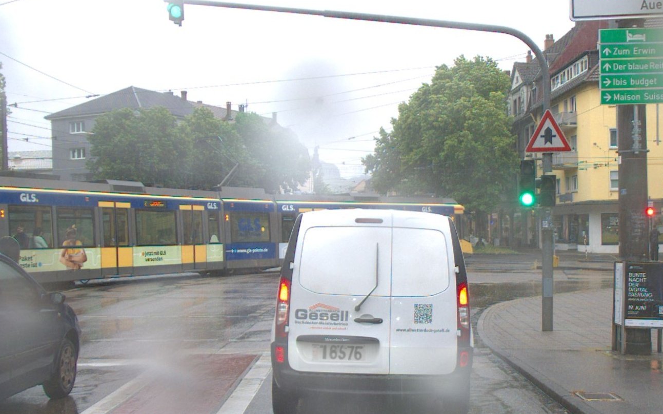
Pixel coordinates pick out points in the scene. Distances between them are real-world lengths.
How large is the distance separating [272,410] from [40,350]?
7.40 ft

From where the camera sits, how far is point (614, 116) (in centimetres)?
1153

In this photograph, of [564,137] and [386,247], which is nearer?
[386,247]

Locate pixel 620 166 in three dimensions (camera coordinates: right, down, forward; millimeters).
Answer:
(4107, -552, 11582)

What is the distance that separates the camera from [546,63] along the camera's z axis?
1185cm

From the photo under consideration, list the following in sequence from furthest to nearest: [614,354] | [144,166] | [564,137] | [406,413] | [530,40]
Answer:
[144,166] > [564,137] > [530,40] > [614,354] > [406,413]

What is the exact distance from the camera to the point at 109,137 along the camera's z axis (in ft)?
263

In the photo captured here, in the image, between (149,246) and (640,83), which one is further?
(149,246)

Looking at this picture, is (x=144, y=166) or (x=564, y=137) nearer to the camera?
(x=564, y=137)

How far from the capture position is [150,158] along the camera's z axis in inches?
3047

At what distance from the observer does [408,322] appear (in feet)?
22.2

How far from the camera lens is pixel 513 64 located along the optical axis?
11928 millimetres

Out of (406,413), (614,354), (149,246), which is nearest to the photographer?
(406,413)

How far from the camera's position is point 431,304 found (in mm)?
6784

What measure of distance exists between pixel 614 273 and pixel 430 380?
5811 mm

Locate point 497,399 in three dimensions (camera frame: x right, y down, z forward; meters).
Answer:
(1.49, 1.66, 7.35)

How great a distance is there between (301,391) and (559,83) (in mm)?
6887

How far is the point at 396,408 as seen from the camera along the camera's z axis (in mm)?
6648

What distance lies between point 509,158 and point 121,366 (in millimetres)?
57491

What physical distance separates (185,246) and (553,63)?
71.2 feet

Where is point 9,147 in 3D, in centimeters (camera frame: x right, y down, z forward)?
(-2913, -507, 7718)

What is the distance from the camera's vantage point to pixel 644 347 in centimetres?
1133

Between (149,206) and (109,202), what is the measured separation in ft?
6.31
